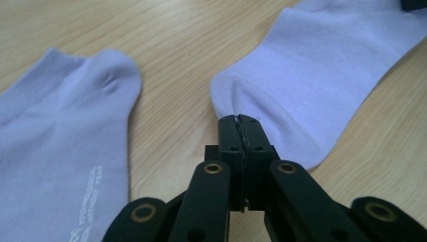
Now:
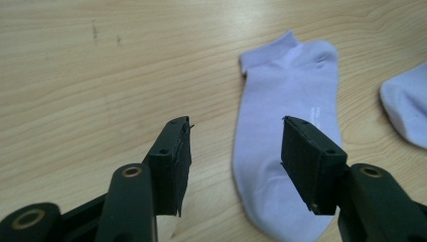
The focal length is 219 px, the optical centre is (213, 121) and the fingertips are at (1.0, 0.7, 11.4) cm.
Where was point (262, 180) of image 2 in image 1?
out of view
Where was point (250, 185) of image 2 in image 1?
out of view
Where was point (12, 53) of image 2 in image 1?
out of view
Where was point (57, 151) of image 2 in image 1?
out of view
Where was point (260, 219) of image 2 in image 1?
out of view
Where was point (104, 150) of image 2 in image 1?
out of view
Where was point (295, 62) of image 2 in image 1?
[70, 96]
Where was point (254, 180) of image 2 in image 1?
out of view
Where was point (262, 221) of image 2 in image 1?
out of view
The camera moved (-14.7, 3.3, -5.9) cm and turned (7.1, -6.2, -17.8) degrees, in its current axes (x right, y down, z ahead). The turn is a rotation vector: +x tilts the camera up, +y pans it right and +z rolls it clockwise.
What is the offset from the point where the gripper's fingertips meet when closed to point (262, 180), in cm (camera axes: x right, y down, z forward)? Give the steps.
Same point in image 1: out of view, so can't triangulate
Depth by eye: about 14.4 cm
Right of the camera = (x - centre x) * depth / focal length = (262 - 213) * 14.4 / 219 = 3.2 cm
Down from the camera = (y - centre y) * depth / focal length = (180 - 121) * 14.4 / 219 = 3.9 cm
From the fingertips = (right, down, depth) - fingertips = (3.2, 3.9, 14.4) - (1.0, 0.7, 11.4) = (2.2, 3.2, 3.0) cm
Would the fingertips close on that exact spot? no
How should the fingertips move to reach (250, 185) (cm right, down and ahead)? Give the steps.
Same point in image 1: out of view, so can't triangulate
Depth by eye: about 14.5 cm
Right of the camera = (x - centre x) * depth / focal length = (250 - 213) * 14.5 / 219 = 2.4 cm
Down from the camera = (y - centre y) * depth / focal length = (185 - 121) * 14.5 / 219 = 4.2 cm
From the fingertips = (right, down, depth) - fingertips = (2.4, 4.2, 14.5) - (1.0, 0.7, 11.4) = (1.4, 3.5, 3.1) cm
Would the fingertips close on that exact spot? no
